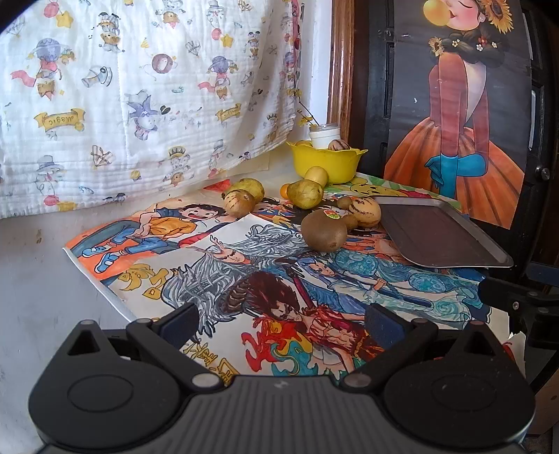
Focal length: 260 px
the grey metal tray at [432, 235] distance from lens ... 0.385 meters
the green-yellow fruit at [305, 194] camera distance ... 0.448 meters
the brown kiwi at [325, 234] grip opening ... 0.056 meters
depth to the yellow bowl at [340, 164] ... 0.609 meters
